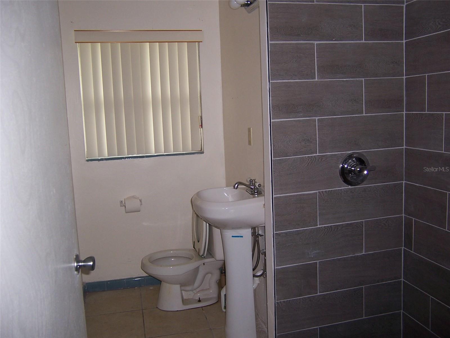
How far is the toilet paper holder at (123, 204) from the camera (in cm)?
330.4
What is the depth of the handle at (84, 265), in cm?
140.0
